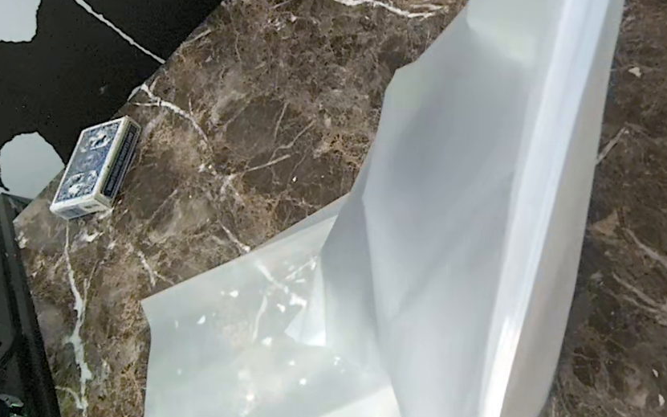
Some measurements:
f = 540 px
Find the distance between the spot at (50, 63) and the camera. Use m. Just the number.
0.664
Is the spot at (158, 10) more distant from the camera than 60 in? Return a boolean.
false
